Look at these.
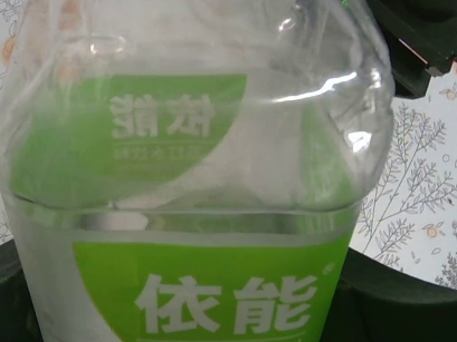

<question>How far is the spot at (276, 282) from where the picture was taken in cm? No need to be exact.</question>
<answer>7</answer>
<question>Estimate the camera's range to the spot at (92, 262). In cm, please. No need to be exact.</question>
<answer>7</answer>
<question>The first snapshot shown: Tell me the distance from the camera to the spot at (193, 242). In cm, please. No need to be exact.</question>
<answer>7</answer>
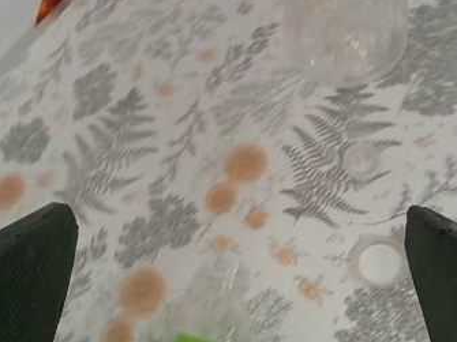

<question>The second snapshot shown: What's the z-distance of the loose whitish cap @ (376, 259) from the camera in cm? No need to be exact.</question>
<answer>43</answer>
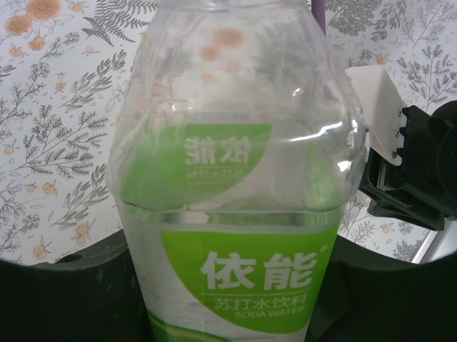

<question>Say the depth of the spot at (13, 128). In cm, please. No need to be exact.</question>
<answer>33</answer>
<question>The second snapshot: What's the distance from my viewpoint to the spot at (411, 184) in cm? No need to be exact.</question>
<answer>45</answer>
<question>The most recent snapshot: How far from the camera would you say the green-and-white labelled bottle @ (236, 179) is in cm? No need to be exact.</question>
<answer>7</answer>
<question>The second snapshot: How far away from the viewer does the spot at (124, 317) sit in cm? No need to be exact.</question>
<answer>46</answer>
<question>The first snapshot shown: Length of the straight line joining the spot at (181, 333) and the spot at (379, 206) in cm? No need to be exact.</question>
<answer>31</answer>
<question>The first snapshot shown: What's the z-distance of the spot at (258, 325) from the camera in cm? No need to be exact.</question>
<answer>8</answer>
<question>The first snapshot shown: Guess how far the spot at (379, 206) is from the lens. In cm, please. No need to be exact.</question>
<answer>36</answer>
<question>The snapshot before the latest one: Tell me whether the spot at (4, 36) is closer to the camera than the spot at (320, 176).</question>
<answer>No</answer>
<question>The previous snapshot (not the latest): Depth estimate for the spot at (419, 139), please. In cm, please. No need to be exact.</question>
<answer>47</answer>
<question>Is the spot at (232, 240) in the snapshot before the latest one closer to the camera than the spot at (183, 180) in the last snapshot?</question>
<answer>No</answer>
